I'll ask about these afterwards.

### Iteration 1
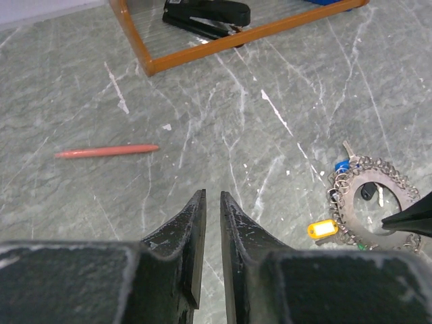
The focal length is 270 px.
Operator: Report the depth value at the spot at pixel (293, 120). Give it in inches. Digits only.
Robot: 17.9
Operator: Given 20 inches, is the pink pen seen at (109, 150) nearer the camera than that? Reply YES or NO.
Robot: YES
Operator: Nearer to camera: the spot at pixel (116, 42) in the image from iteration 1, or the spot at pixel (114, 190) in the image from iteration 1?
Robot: spot at pixel (114, 190) in the image from iteration 1

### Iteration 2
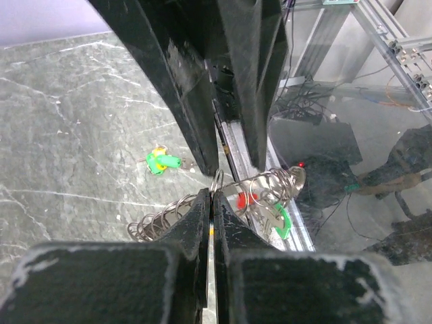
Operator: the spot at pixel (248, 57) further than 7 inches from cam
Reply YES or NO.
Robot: NO
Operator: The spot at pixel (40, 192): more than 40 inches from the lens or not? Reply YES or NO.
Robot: NO
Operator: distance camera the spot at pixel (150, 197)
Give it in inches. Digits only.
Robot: 19.4
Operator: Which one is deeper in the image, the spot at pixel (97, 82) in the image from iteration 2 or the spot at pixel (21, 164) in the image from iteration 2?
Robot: spot at pixel (97, 82) in the image from iteration 2

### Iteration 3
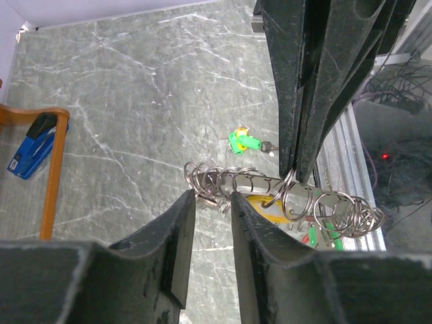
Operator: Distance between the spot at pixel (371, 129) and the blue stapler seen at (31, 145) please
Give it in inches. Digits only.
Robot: 29.8
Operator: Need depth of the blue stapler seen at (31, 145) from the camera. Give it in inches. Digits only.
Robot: 21.5
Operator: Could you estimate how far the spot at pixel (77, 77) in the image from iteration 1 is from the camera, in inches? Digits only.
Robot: 16.6
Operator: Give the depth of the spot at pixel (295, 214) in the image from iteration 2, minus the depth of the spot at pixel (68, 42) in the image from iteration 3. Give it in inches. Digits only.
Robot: -7.7
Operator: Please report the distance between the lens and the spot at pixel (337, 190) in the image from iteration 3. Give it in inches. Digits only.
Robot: 19.3
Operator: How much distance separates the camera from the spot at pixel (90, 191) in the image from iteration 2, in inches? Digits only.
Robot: 19.3
